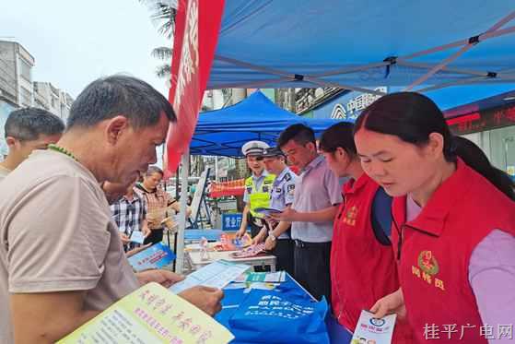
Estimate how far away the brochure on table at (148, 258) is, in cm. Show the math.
Endpoints: (132, 267), (172, 250)
Actual size: about 22.1 cm
Size in pixels = sqrt((172 - 132)^2 + (267 - 250)^2) = 43 px
Focal length: about 350 px
Distance = focal length * actual size / size in pixels = 350 * 22.1 / 43 = 179.9 cm
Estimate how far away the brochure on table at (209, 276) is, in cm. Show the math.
Endpoints: (175, 293), (240, 263)
Actual size: about 26.0 cm
Size in pixels = sqrt((240 - 175)^2 + (293 - 263)^2) = 72 px
Distance = focal length * actual size / size in pixels = 350 * 26.0 / 72 = 126.4 cm
